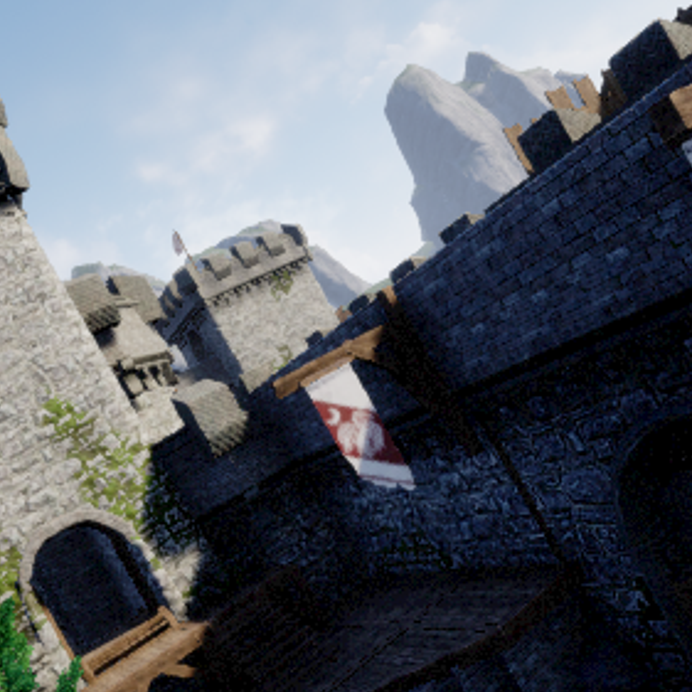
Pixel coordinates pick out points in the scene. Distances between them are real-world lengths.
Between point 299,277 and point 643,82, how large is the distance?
51.2 meters

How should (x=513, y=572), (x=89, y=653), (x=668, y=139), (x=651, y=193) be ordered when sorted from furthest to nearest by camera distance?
1. (x=89, y=653)
2. (x=513, y=572)
3. (x=651, y=193)
4. (x=668, y=139)

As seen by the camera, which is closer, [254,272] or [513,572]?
[513,572]

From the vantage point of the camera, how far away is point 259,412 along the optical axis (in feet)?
80.7

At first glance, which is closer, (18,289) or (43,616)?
(43,616)

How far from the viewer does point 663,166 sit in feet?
34.6

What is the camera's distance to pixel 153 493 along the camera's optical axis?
23.9 m

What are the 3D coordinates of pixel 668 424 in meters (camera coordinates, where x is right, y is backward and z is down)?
(5.32, -12.59, 1.30)

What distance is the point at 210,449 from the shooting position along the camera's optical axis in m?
23.3

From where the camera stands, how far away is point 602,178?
11403 mm

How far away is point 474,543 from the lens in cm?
1917

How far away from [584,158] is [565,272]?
6.42ft

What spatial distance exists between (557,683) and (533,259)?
888cm

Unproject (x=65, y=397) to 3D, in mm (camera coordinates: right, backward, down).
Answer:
(-8156, -23627, 1546)

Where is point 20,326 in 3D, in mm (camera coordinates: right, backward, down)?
(-9427, -23705, -546)

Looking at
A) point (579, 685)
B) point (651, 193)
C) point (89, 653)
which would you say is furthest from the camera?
point (89, 653)

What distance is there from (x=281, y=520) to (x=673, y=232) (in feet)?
54.5

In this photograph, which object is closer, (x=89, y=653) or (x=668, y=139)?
(x=668, y=139)

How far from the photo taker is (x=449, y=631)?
16.6 metres

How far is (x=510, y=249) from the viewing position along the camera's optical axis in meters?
13.5

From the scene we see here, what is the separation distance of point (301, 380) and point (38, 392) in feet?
37.0

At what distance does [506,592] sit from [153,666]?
927 centimetres

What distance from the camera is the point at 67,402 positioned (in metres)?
23.6
